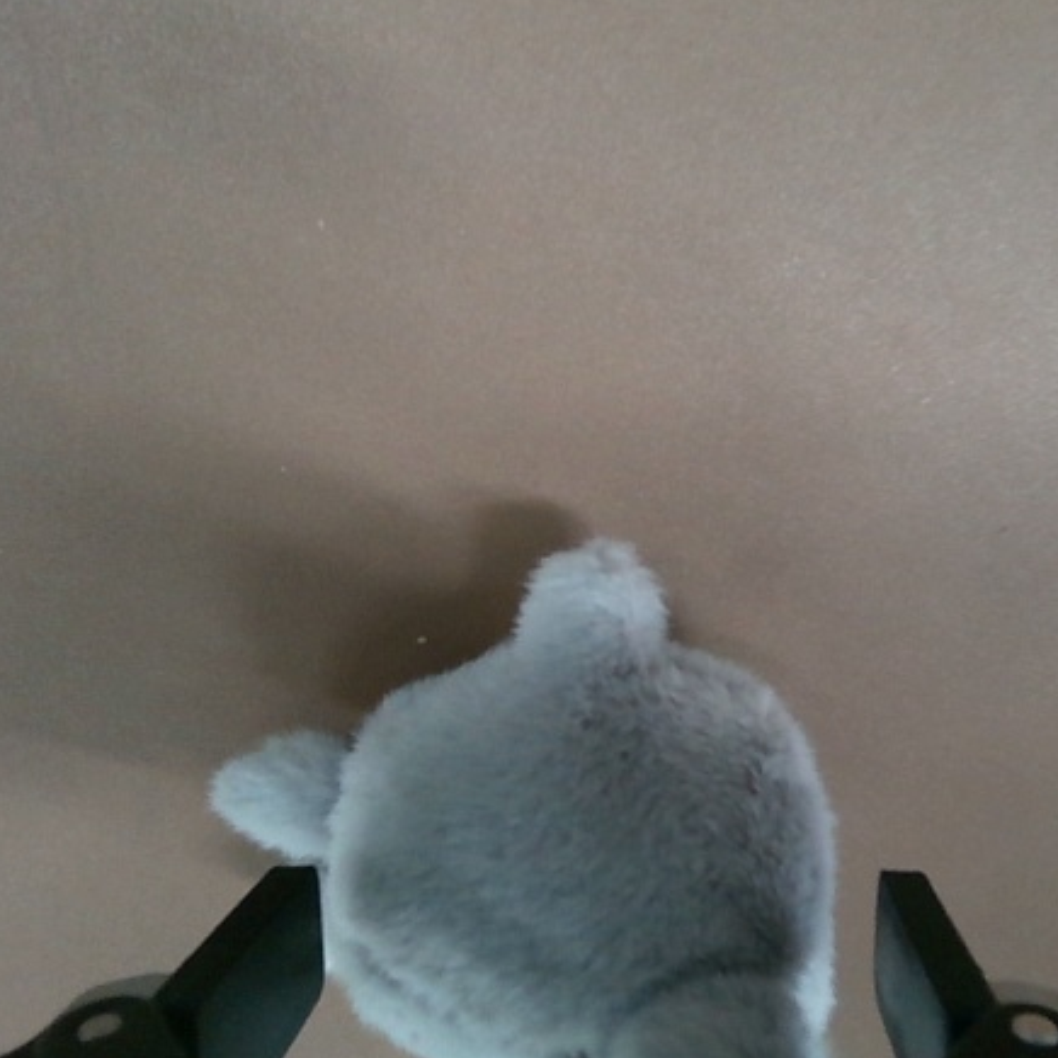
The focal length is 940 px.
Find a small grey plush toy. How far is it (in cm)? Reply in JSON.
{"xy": [571, 835], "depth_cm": 14.4}
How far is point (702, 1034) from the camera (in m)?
0.128
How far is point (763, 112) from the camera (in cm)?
16.2
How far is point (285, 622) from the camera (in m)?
0.181
